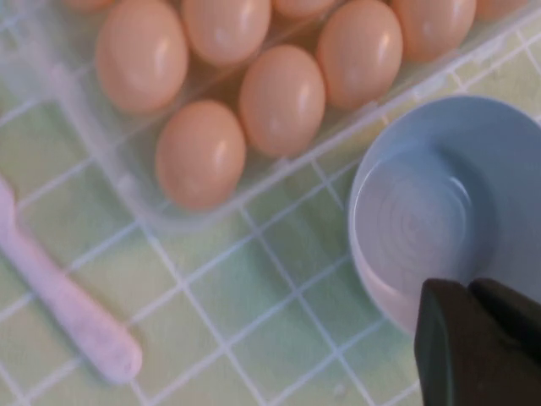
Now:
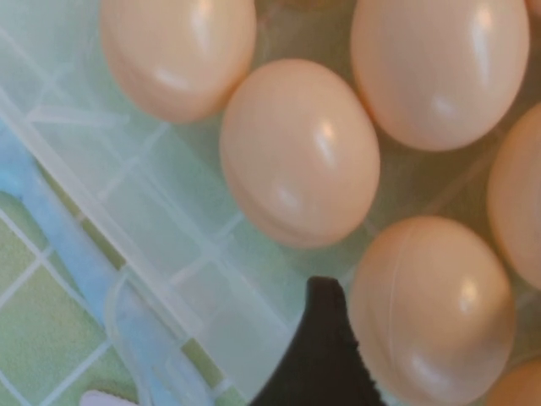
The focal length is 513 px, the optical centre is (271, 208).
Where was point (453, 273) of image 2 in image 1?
[157, 24]
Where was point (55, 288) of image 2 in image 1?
out of view
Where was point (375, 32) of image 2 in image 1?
out of view
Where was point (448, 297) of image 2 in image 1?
[151, 33]
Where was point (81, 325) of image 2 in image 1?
out of view
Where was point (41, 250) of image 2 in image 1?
out of view
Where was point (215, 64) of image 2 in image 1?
out of view
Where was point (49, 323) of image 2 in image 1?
out of view
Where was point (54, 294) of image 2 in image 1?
out of view
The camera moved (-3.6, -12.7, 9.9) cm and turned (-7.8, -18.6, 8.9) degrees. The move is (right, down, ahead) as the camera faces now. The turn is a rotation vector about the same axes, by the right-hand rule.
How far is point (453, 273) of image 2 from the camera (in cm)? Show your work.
Match in image 1: (157, 24)
Lens distortion: small
With the camera's turn undone = (157, 24) rotated by (7.8, 18.6, -8.9) degrees = (290, -45)
Disparity in y = -45 - 273 = -318 px
Pixels from centre = -45 - 208 = -253 px
Depth = (focal length · move down - pixels from centre · move ahead) / disparity = (513 · (-12.7) - (-253) · 9.9) / (-318) = (-6515.1 - (-2504.7)) / (-318) = -4010.4 / (-318) = 12.6 cm
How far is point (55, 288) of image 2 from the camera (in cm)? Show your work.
Match in image 1: out of view, so can't triangulate
Depth by eye ≈ 21.1 cm
